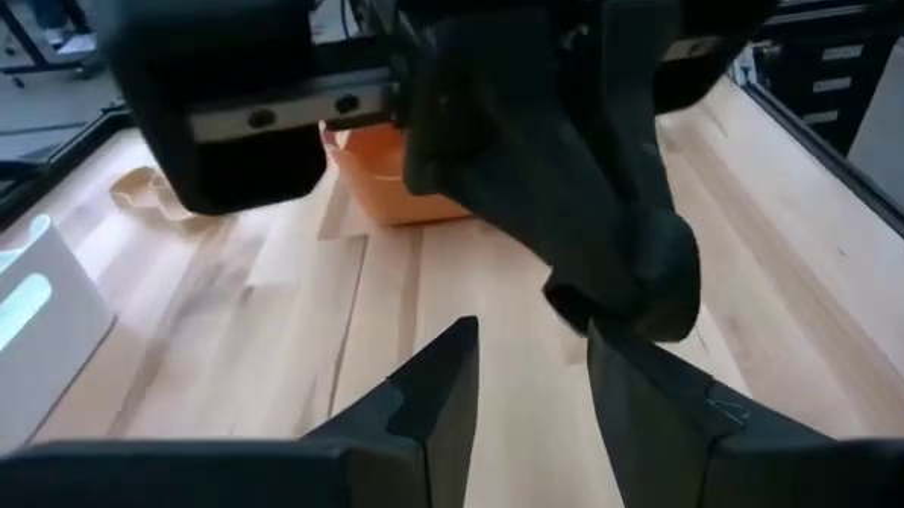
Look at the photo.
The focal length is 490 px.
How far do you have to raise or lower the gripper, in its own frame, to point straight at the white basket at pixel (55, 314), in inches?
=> Move 3.2 inches down.
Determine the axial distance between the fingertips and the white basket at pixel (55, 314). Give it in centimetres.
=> The white basket at pixel (55, 314): 16.8 centimetres.
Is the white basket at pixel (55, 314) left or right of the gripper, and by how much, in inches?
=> Something like 10.8 inches left.
